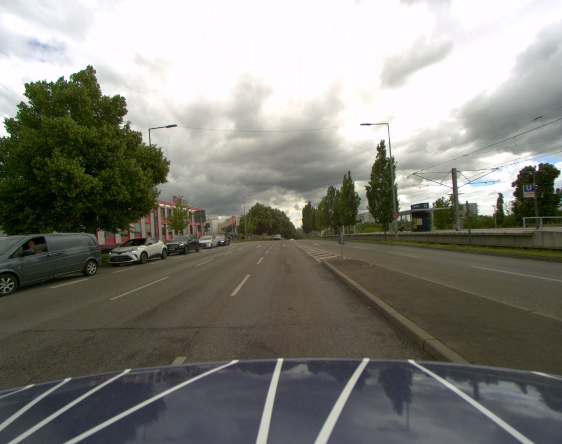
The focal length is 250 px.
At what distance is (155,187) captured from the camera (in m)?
18.3

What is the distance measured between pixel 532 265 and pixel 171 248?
832 inches

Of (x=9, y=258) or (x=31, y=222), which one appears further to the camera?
(x=31, y=222)

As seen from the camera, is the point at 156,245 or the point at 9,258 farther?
the point at 156,245

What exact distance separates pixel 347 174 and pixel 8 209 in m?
34.4

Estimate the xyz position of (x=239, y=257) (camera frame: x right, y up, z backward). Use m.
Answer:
(-2.80, -2.38, -17.04)

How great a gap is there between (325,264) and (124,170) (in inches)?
493

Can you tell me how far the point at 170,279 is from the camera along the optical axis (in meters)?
9.37

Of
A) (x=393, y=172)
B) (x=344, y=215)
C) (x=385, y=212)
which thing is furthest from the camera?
(x=344, y=215)

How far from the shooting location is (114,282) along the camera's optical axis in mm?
9174

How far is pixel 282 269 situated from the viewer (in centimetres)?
1063

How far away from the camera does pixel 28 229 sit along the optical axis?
42.8 ft

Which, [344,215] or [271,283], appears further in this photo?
[344,215]

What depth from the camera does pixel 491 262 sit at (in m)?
10.6

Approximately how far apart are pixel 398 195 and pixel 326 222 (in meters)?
22.4

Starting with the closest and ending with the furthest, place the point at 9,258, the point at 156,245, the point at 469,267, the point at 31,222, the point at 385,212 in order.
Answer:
the point at 9,258, the point at 469,267, the point at 31,222, the point at 156,245, the point at 385,212

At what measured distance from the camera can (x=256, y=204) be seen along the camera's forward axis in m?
77.2

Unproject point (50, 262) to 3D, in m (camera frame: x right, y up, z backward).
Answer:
(-7.97, -1.41, -8.75)

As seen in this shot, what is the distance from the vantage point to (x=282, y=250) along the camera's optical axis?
22397mm

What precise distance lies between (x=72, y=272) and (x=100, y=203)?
561 cm

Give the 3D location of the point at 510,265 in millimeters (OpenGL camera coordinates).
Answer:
(8767, -1691, -9638)

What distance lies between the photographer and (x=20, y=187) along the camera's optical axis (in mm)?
12941

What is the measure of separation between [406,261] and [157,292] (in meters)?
10.5
